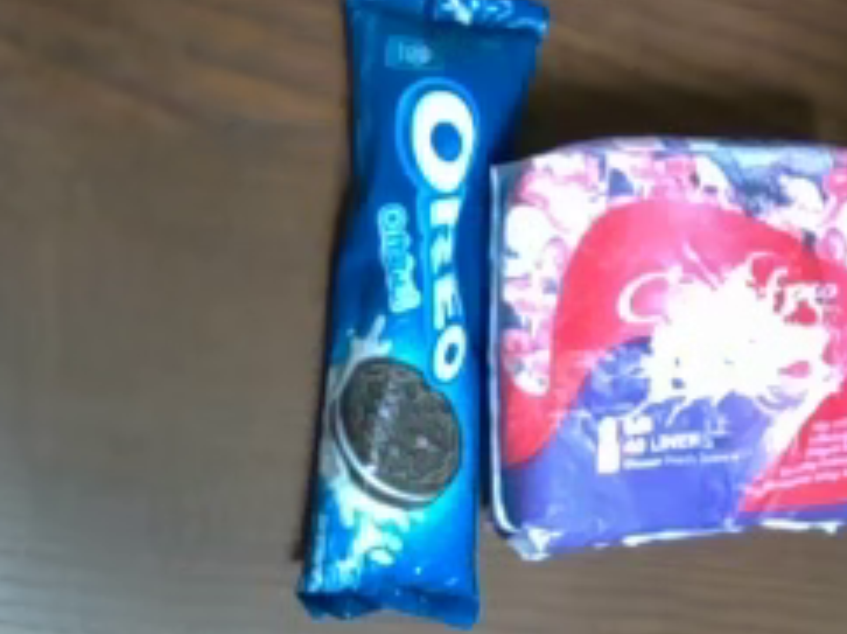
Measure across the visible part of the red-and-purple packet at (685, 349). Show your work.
Physical span ≈ 11.9 cm
Opposite edges: (680, 142), (691, 535)
Apparent span = √((691 − 680)² + (535 − 142)²) = 393 px
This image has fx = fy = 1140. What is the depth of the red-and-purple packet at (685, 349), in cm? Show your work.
Distance from the camera = focal length × physical span ÷ apparent span = 1140 × 11.9 ÷ 393 = 34.5 cm
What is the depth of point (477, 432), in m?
0.35
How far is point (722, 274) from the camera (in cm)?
34.0
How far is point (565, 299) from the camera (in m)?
0.33
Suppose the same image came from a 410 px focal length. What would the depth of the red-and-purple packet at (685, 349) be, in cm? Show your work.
Distance from the camera = focal length × physical span ÷ apparent span = 410 × 11.9 ÷ 393 = 12.4 cm
